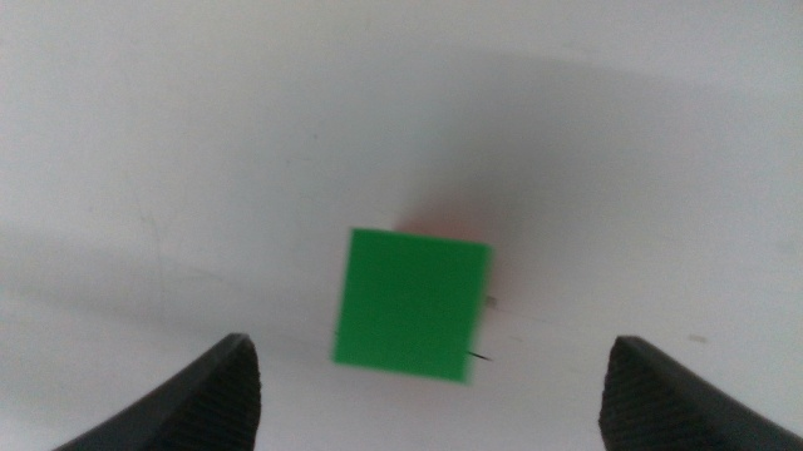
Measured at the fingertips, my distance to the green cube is 9.0 cm.
